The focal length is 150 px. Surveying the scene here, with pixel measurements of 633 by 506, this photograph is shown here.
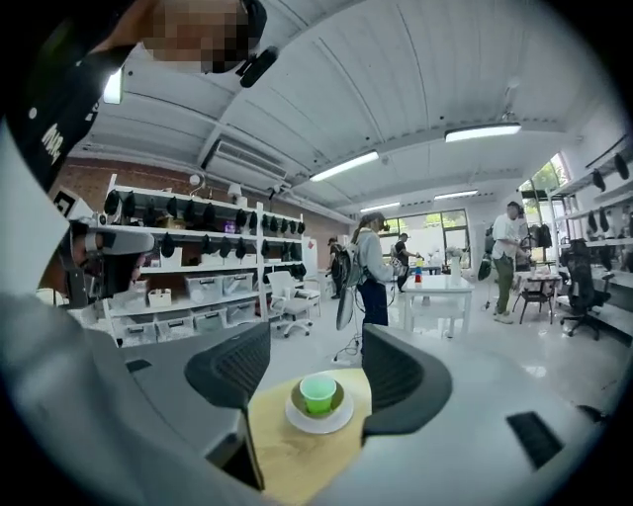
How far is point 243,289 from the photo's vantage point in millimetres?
1964

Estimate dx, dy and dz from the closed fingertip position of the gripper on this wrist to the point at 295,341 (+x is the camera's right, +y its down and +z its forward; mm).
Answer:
(-242, 1127, 1646)

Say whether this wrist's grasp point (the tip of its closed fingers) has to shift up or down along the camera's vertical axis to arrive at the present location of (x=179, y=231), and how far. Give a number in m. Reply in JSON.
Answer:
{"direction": "up", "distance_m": 0.269}

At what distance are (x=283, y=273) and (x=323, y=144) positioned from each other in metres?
2.206

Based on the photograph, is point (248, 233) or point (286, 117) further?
point (248, 233)

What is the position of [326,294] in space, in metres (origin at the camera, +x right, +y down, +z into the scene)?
(0.322, 1.112, 3.733)

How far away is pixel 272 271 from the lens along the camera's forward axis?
2.349 metres

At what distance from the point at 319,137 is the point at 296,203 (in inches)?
70.00

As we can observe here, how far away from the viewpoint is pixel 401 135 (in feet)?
5.810

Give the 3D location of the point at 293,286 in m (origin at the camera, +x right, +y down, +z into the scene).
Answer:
(-0.351, 0.586, 2.417)

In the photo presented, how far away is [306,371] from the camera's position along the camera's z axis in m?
1.194

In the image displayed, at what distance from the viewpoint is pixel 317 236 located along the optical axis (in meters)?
4.469

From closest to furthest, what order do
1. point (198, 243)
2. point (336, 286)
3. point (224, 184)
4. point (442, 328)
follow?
point (442, 328), point (198, 243), point (224, 184), point (336, 286)

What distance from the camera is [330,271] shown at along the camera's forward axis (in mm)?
3870

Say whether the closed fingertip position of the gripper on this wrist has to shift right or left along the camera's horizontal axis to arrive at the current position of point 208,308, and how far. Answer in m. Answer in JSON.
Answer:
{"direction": "left", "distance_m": 1.316}

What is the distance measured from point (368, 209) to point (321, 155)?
2.645m

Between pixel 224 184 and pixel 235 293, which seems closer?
pixel 235 293

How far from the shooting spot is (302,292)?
2.475 meters

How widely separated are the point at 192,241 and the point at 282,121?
217.1 centimetres

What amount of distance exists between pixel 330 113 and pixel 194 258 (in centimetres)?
263.2

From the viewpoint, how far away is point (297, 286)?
2.743m

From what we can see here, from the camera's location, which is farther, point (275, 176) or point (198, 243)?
point (275, 176)

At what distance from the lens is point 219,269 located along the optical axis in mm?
1708

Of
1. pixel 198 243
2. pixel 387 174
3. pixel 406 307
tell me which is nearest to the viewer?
pixel 406 307

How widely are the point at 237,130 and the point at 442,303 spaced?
10.306 feet

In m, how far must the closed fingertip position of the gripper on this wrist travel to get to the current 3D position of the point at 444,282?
1.635

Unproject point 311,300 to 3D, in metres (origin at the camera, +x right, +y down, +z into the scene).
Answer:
(-0.052, 0.787, 2.266)
